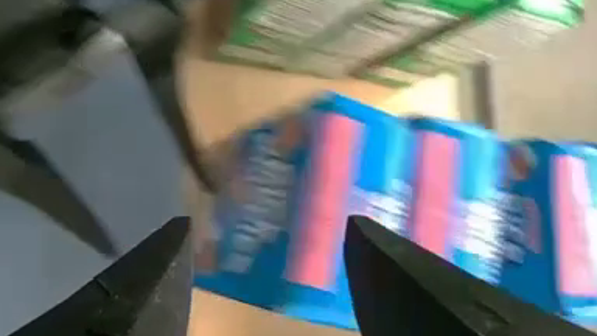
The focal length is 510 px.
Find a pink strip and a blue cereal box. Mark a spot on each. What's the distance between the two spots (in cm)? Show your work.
Pink strip: pixel (338, 131), depth ≈ 16.4 cm
Blue cereal box: pixel (314, 175), depth ≈ 16.2 cm
Offset in the image plane ≈ 1.6 cm
Depth offset = 16.4 - 16.2 = 0.2 cm
Total distance = √(offset in the image plane² + depth offset²) = √(1.6² + 0.2²) = 1.6 cm
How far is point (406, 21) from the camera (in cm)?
22.5
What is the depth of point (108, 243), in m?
0.229
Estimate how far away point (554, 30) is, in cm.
23.1
